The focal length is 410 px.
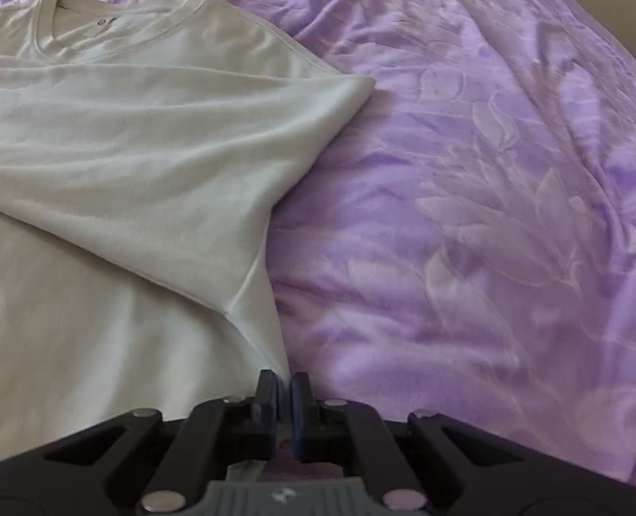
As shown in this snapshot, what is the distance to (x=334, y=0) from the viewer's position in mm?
365

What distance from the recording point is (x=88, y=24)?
0.30m

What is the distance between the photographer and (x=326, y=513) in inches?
2.00

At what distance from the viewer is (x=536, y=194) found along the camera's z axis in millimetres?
236

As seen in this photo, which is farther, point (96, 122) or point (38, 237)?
point (96, 122)

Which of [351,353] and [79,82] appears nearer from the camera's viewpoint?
[351,353]

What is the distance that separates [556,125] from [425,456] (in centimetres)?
35.1

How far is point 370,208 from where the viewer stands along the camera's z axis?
209mm

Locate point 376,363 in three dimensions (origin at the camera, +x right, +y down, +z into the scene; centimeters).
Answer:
(2.3, 4.0, 15.1)

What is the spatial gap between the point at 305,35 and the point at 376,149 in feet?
0.54

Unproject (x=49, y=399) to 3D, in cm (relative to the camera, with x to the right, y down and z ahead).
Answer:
(-11.6, 6.0, 14.3)

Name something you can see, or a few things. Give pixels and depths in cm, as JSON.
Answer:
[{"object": "shirt", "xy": [97, 148], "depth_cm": 22.6}, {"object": "flower-patterned bedspread", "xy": [482, 190], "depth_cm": 22.3}]

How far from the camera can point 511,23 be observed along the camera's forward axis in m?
0.43

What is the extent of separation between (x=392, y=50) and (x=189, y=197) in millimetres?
248

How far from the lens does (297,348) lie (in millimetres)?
156

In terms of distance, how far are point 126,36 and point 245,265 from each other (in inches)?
10.23

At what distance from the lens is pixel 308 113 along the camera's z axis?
26.6cm

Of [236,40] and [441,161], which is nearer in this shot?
[441,161]
